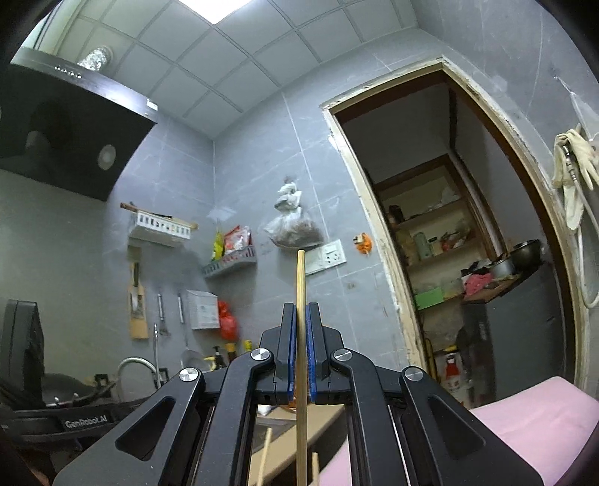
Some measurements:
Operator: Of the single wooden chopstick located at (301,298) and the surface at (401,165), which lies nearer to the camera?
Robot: Looks like the single wooden chopstick located at (301,298).
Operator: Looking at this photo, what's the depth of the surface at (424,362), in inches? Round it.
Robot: About 24 inches.
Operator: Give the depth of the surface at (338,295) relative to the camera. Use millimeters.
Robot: Roughly 785 millimeters from the viewpoint.
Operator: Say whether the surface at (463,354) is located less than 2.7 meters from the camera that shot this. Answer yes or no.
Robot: Yes.
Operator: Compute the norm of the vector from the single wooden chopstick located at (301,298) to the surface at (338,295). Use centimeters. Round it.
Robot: They're about 68 centimeters apart.
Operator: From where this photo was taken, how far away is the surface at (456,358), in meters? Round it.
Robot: Somewhere near 1.23 meters.
